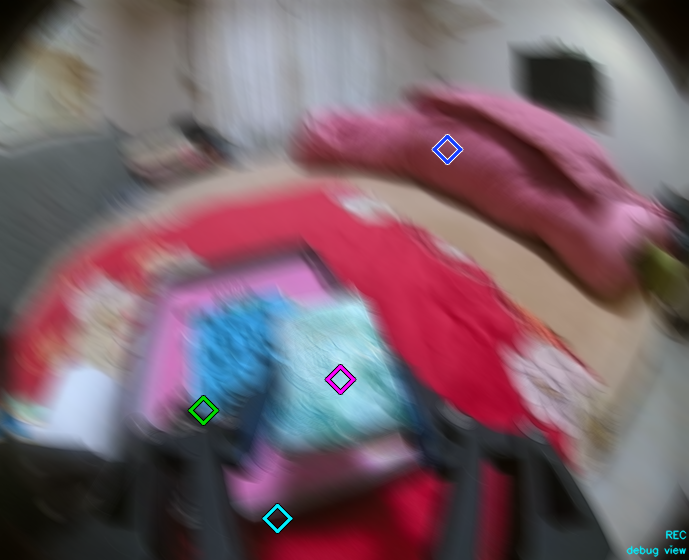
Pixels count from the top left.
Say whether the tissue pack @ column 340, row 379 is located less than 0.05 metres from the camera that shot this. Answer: no
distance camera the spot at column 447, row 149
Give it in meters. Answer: 0.565 metres
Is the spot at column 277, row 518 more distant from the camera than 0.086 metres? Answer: yes
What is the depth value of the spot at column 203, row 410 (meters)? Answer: 0.184 metres
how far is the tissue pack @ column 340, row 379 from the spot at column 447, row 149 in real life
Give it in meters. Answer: 0.673 metres
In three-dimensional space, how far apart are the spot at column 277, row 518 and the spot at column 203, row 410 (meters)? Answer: 0.110 metres
